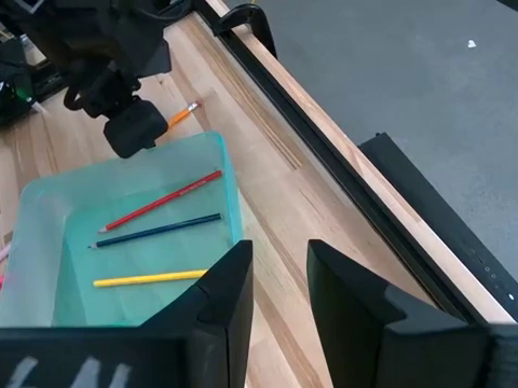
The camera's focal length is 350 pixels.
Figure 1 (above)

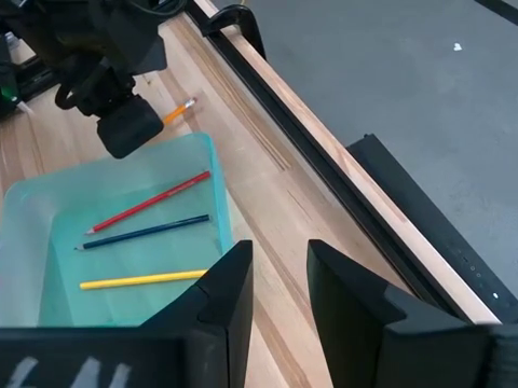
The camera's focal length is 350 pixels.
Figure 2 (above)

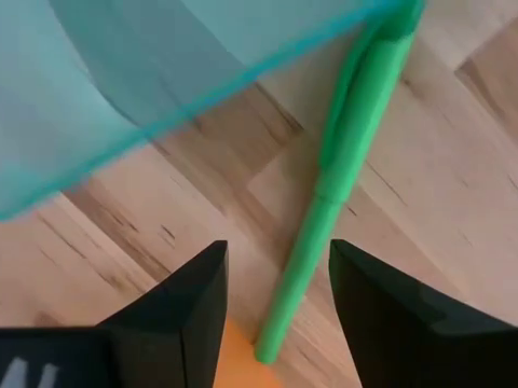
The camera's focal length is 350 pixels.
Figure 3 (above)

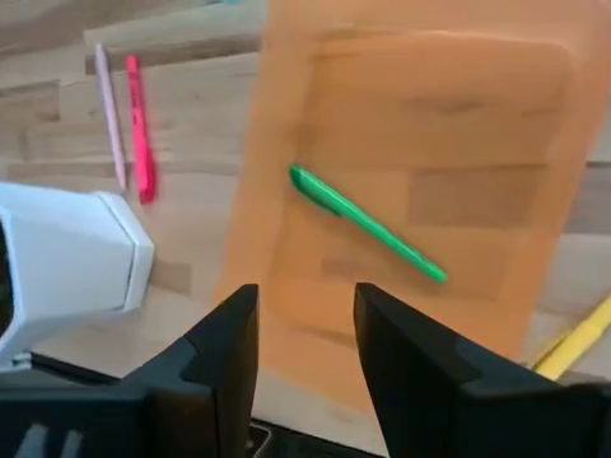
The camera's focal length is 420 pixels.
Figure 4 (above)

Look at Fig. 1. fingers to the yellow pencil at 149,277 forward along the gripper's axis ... 242mm
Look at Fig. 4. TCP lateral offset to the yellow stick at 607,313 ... 189mm right
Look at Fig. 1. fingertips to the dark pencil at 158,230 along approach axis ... 287mm
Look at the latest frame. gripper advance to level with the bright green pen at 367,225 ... 189mm
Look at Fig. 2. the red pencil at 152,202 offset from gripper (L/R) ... 134mm left
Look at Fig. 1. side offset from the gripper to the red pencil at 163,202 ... 121mm left
